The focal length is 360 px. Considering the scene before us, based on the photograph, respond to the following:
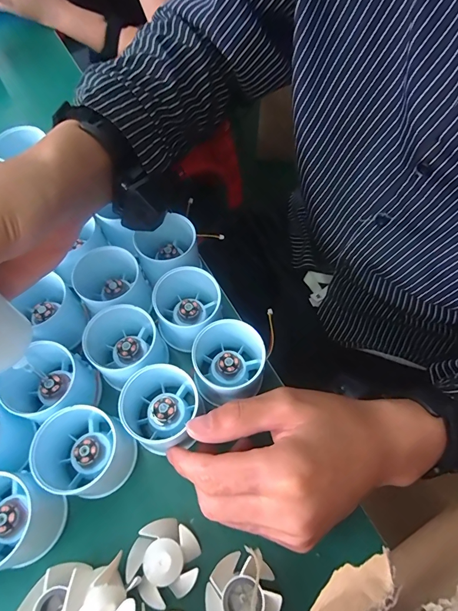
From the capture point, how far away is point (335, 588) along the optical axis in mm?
151

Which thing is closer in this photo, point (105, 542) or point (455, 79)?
point (105, 542)

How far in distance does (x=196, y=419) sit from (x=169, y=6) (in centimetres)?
34.6

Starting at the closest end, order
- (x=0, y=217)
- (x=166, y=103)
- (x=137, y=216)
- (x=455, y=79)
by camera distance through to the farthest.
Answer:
(x=0, y=217), (x=137, y=216), (x=166, y=103), (x=455, y=79)

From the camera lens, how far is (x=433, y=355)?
0.44 m

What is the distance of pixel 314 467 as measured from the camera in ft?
0.62

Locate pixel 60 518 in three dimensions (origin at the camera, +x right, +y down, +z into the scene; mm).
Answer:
(-113, 144, 241)

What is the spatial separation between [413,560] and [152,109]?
0.35 metres

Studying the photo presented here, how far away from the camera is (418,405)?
247mm

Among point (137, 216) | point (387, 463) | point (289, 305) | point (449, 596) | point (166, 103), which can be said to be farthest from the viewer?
point (289, 305)

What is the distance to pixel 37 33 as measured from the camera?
0.53 metres

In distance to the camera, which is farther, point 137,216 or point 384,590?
point 137,216

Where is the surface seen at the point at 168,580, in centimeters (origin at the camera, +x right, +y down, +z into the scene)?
(-3.6, 16.5, 21.3)

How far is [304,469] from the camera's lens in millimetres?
186

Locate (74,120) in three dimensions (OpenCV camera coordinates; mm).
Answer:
(-106, -126, 243)

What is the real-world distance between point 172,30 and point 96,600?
0.42 metres

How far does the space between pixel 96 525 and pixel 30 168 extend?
9.10 inches

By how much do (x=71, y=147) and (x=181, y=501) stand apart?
25.0 cm

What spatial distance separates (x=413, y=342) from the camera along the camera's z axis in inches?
17.49

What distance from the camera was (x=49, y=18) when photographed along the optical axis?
1.759 ft

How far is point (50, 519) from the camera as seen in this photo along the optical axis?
0.785 ft

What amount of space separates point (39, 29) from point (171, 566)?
0.70 meters

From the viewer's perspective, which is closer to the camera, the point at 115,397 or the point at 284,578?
the point at 284,578
